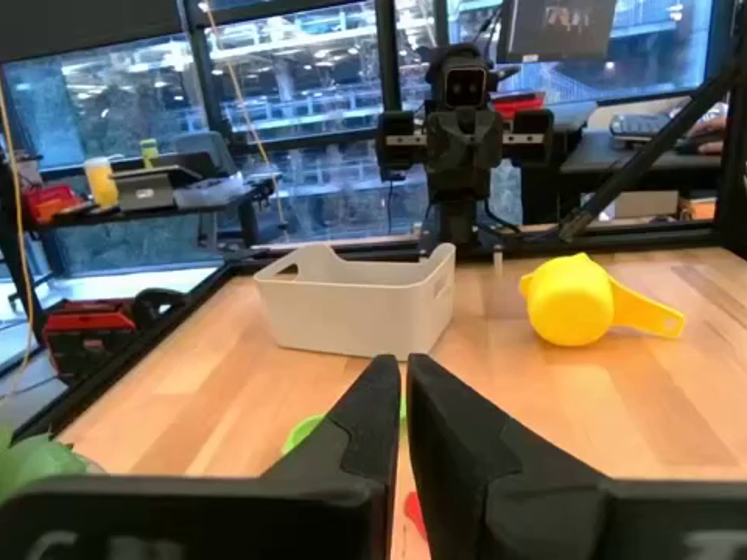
Prompt: What distance is the basket at x=366, y=310 from the robot's fingertips (cm)? Digits only.
Response: 37.0

